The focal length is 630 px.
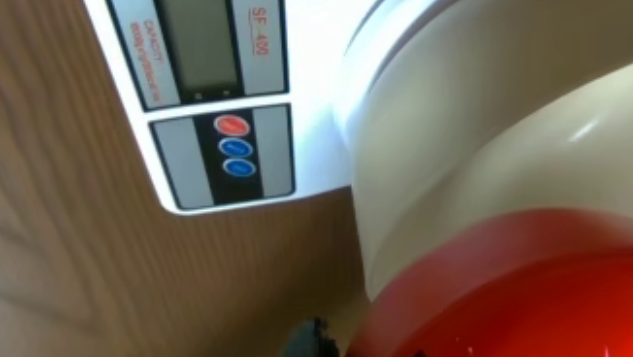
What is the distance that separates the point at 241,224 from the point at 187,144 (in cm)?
10.1

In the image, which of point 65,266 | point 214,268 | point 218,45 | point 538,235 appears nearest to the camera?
point 538,235

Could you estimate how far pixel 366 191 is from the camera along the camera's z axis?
205 millimetres

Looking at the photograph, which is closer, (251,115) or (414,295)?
(414,295)

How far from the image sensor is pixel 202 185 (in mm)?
289

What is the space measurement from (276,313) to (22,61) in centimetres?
29.4

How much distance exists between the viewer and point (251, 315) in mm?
461

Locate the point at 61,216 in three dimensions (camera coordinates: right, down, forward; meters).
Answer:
(-0.118, 0.017, 0.302)

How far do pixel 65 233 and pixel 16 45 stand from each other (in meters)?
0.122

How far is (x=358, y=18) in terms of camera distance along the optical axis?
22.2 cm

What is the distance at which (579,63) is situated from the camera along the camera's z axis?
15.5 cm

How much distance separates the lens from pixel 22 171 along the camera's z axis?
26.9 centimetres

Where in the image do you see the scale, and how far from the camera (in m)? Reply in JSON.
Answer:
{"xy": [195, 37], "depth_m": 0.215}

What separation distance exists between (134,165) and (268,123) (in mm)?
69

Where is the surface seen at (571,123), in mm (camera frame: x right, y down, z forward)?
(115, -25, 276)

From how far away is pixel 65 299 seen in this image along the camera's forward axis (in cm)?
36.4

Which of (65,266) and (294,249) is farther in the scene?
(294,249)

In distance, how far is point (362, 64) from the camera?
0.228m
